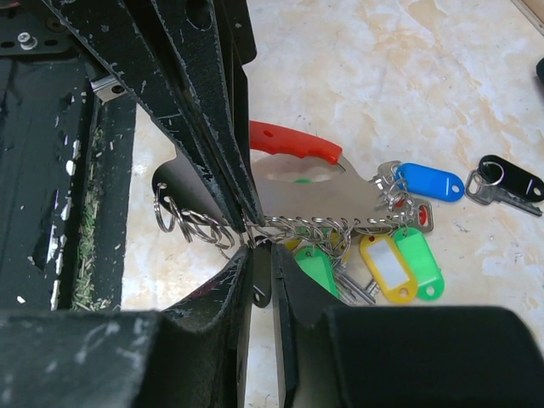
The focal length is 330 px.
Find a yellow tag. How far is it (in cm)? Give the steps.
Position in the image: (392, 272)
Opposite edges: (373, 276), (403, 259)
Size in pixels = √((403 − 373)² + (276 − 259)²) = 34 px
Real size ≈ 2.3 cm
Depth = focal length × real size ÷ size in pixels = 330 × 2.3 ÷ 34 = 22.3 cm
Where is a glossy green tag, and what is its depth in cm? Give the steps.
Position in the image: (410, 241)
Opposite edges: (405, 229), (435, 298)
Size in pixels = √((435 − 405)² + (298 − 229)²) = 75 px
Real size ≈ 4.7 cm
Depth = focal length × real size ÷ size in pixels = 330 × 4.7 ÷ 75 = 20.7 cm
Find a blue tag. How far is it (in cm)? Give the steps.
Position in the image: (427, 182)
Opposite edges: (427, 195), (433, 168)
Size in pixels = √((433 − 427)² + (195 − 168)²) = 28 px
Real size ≈ 2.0 cm
Depth = focal length × real size ÷ size in pixels = 330 × 2.0 ÷ 28 = 23.6 cm
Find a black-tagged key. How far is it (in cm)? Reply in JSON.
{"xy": [518, 182], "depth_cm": 23.0}
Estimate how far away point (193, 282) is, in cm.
21.8
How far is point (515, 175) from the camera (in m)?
0.231
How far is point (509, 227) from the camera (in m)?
0.224
